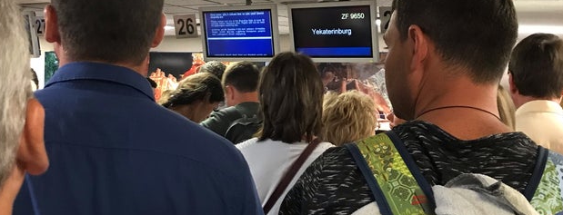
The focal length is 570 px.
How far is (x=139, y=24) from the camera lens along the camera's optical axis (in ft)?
4.18

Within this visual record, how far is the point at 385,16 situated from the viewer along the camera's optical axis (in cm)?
634

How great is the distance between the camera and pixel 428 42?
3.79 feet

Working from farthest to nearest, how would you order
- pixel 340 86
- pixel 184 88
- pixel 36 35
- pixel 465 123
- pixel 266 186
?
pixel 340 86 > pixel 36 35 > pixel 184 88 > pixel 266 186 > pixel 465 123

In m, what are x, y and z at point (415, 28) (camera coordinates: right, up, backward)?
(0.27, 0.16, -1.16)

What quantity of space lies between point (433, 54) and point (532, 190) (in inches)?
12.7

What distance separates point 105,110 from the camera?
1.20 meters

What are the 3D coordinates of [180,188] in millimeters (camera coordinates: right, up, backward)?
(-211, -169, -1195)

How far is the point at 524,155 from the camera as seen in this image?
3.39 ft

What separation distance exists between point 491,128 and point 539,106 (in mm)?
1450

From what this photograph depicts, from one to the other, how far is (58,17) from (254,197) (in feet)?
1.94

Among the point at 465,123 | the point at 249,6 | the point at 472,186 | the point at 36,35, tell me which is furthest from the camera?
the point at 36,35

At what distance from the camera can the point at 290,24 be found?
6.18 m

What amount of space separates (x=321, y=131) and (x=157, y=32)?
129cm

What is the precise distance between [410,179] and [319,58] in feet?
16.7

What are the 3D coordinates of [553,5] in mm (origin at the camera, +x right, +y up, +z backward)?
(1177, 441, -2495)

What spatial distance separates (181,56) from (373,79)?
14.5 feet

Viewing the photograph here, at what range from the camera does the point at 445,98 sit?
1141mm

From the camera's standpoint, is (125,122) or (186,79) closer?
(125,122)

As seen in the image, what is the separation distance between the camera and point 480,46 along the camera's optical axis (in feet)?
3.78

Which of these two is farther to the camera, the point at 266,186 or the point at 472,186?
the point at 266,186

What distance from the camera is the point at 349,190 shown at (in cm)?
102

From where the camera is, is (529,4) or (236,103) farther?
(236,103)
